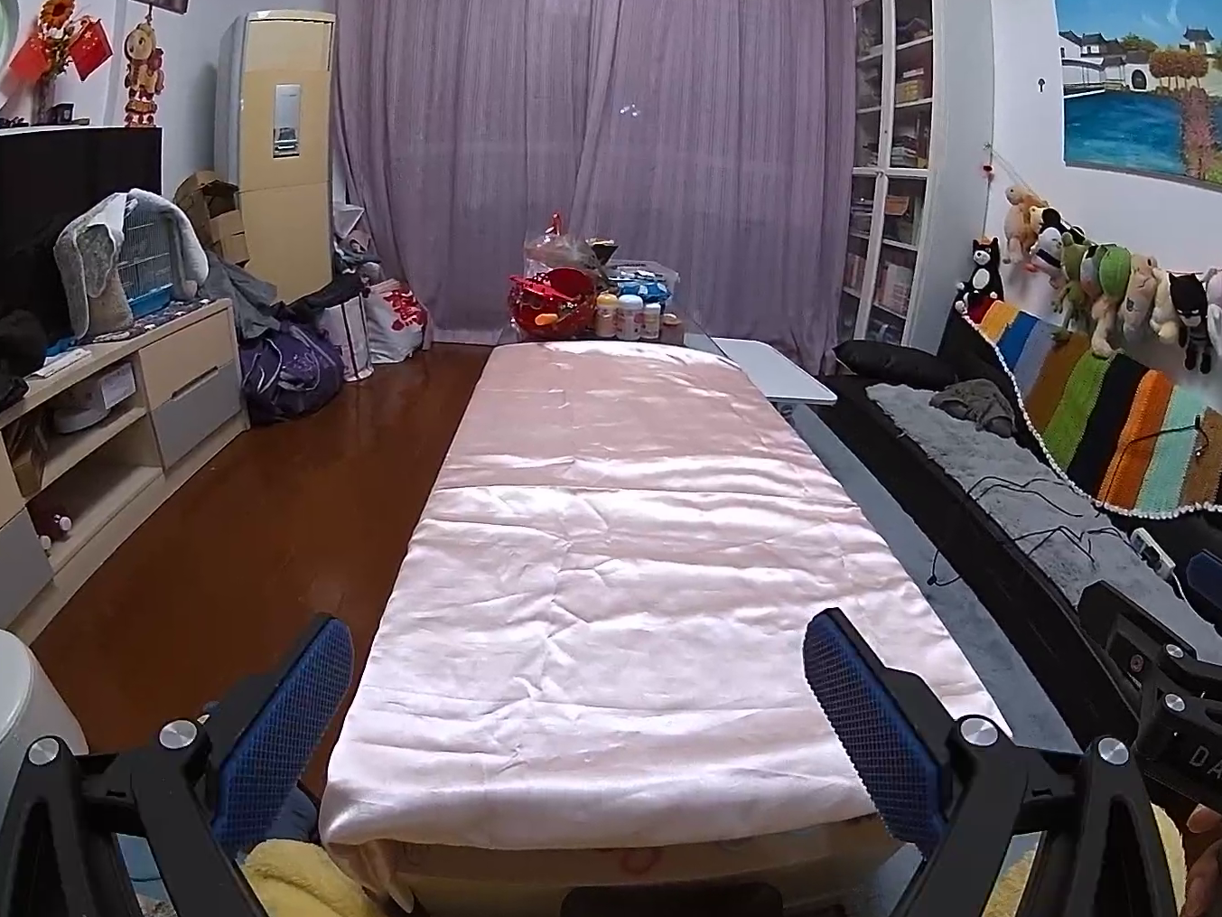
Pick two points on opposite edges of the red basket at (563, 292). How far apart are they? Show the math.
True span ~ 20.9 cm
Opposite edges: (508, 303), (594, 303)
Span in pixels = 594 - 508 = 86 px
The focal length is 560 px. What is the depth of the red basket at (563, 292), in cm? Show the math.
Depth = focal length * true span / span in pixels = 560 * 20.9 / 86 = 136.1 cm
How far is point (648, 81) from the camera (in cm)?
210.2
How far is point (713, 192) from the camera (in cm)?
233.7
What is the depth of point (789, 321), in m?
2.590
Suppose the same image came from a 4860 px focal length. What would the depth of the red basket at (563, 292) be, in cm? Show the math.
Depth = focal length * true span / span in pixels = 4860 * 20.9 / 86 = 1181.1 cm
